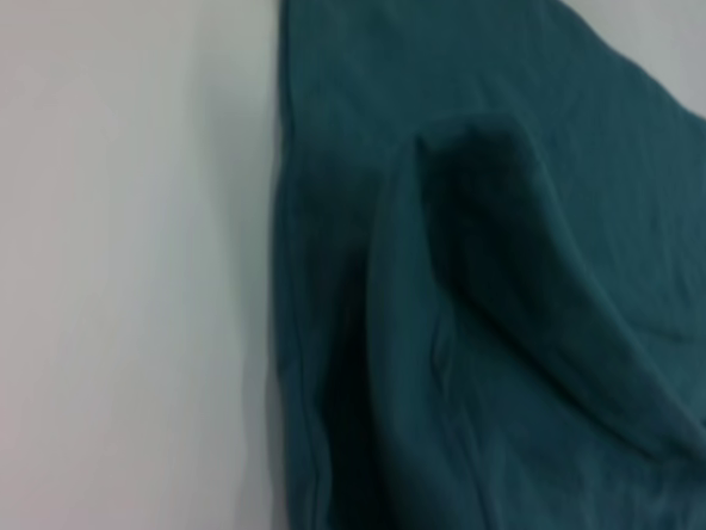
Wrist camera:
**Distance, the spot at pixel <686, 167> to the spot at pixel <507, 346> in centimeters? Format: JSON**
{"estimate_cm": 33.1}

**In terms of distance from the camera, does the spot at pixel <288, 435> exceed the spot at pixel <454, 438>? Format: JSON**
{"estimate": false}

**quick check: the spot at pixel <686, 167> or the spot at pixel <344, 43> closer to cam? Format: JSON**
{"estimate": "spot at pixel <344, 43>"}

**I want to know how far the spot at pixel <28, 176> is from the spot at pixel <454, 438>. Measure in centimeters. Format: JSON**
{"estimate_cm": 15.1}

